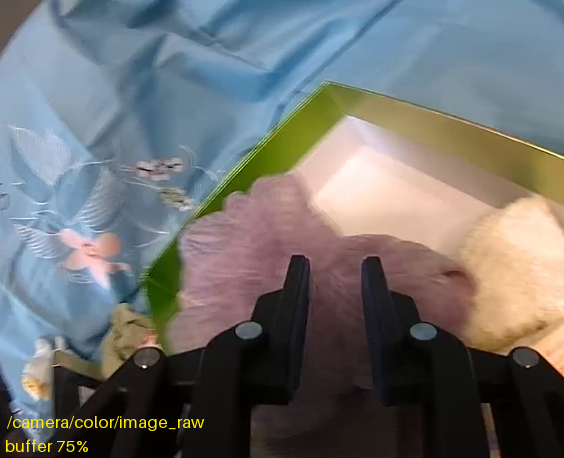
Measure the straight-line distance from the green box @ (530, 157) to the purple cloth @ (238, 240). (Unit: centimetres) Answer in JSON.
{"answer_cm": 13.2}

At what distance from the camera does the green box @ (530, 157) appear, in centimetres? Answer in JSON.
{"answer_cm": 11.4}

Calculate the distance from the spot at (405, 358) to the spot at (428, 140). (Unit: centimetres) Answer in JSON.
{"answer_cm": 14.3}

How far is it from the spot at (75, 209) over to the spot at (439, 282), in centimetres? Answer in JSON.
{"answer_cm": 35.9}

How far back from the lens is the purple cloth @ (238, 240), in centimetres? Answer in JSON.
{"answer_cm": 14.4}

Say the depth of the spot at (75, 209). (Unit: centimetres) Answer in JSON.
{"answer_cm": 32.6}

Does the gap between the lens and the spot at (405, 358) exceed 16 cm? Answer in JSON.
{"answer": false}

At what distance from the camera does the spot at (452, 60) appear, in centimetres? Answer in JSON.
{"answer_cm": 23.2}

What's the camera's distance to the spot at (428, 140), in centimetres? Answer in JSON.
{"answer_cm": 17.7}

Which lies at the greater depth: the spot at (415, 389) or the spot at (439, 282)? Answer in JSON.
{"answer": "spot at (439, 282)"}

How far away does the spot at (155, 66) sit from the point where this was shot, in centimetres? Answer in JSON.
{"answer_cm": 33.6}

